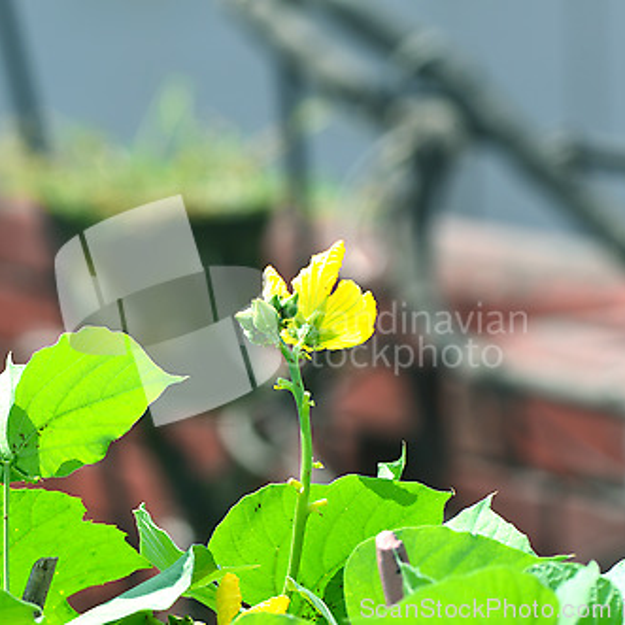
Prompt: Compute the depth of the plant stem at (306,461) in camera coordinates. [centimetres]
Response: Approximately 75 centimetres.

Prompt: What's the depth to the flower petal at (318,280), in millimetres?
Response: Roughly 763 millimetres.

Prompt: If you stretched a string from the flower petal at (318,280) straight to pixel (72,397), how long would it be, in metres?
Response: About 0.13 metres, straight-line.

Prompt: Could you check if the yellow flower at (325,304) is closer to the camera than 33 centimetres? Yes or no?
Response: No.

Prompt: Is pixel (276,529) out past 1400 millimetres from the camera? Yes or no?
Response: No.

